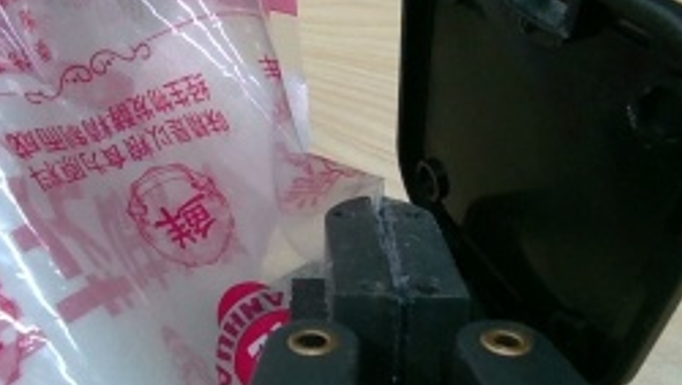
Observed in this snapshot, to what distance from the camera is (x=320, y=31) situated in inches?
14.98

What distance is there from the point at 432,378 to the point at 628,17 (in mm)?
52

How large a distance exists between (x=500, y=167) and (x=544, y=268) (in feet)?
0.065

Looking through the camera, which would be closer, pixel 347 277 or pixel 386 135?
pixel 347 277

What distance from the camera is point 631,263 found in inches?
3.39

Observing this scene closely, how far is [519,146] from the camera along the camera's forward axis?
0.103 metres

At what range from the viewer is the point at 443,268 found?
86 millimetres

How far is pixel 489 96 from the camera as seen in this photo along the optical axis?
10.6cm

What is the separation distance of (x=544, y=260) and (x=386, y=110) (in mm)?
215

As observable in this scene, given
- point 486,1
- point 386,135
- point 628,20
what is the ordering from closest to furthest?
1. point 628,20
2. point 486,1
3. point 386,135

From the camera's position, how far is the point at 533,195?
0.340 ft

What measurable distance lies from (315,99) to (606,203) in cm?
26.0

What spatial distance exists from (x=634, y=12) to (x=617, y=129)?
0.016 metres

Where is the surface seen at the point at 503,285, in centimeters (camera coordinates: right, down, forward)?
(2.7, 1.6, 10.0)

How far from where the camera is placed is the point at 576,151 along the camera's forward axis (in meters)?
0.089

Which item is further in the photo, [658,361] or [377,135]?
[377,135]

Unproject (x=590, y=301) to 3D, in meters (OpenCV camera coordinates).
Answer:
(0.041, 0.018, 0.098)

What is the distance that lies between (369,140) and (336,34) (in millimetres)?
103

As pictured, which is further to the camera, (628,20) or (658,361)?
(658,361)

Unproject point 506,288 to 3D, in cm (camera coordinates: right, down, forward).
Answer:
(2.7, 1.6, 9.8)

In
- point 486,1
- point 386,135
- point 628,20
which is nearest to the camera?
point 628,20

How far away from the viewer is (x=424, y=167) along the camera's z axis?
0.135 m

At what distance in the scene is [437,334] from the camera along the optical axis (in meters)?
0.081
